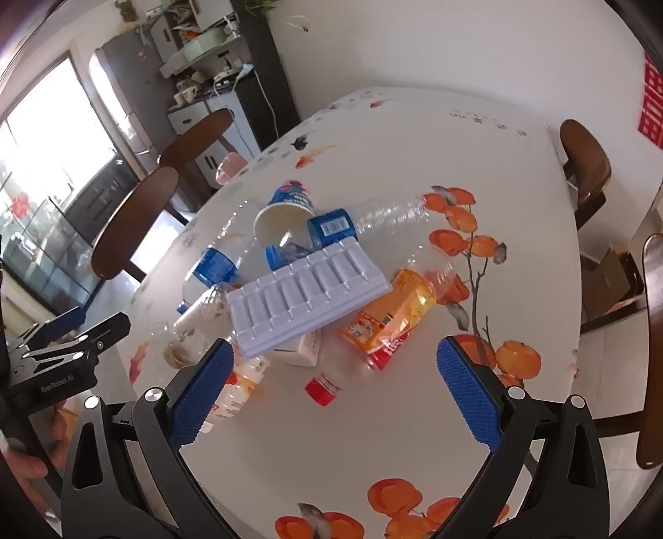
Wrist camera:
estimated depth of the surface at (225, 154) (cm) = 140.5
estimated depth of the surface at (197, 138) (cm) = 88.9
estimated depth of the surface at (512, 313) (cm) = 26.9
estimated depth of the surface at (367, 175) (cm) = 48.0
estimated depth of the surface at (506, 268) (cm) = 30.6
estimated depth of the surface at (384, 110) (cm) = 68.3
